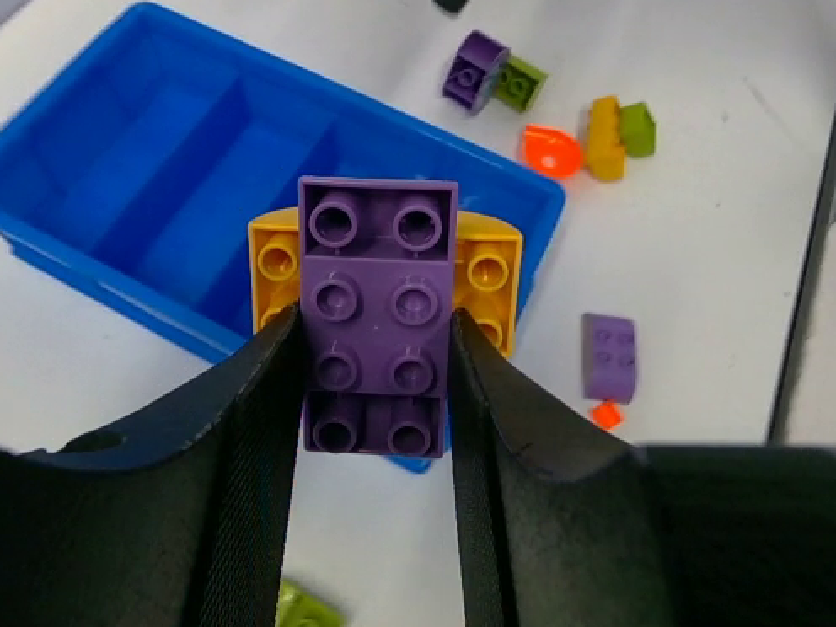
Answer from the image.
For a loop over y counting down from height-1 in top-left-origin pixel coordinates, which is reached first, the yellow lego near <489, 245> or the purple brick near <477, 64>?
Answer:
The yellow lego.
Assuming the purple lego near <376, 238> and the purple brick near <477, 64> were identical in real size, which would cover fewer pixels, the purple lego near <376, 238> or the purple brick near <477, 64>?
Answer:
The purple brick.
Is it correct to say that the purple lego near <376, 238> sits farther from the camera than the purple brick near <477, 64>?
Answer:
No.
Measuring distance in pixels from the image's bottom edge, which of the purple brick near <477, 64> or the yellow lego near <489, 245> is farther?
Answer:
The purple brick.
